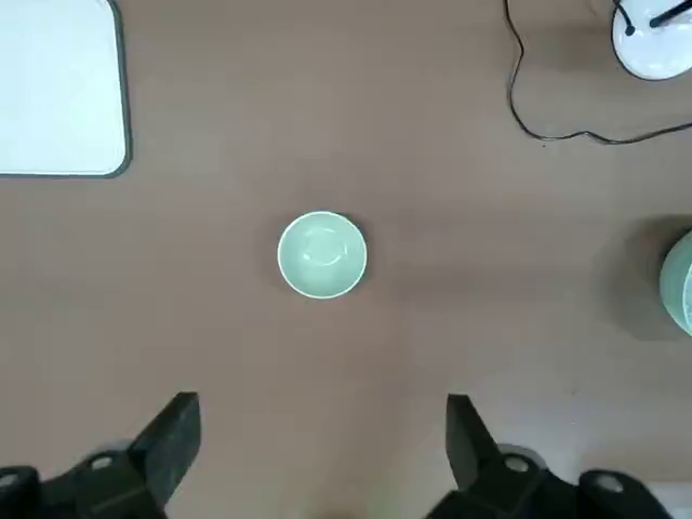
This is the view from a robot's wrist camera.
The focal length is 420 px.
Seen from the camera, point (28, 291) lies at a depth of 62 cm.
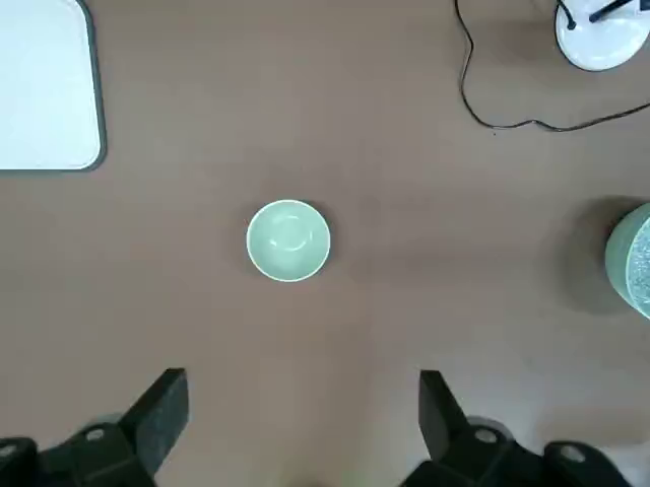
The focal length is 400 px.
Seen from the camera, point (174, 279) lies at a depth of 63 cm.
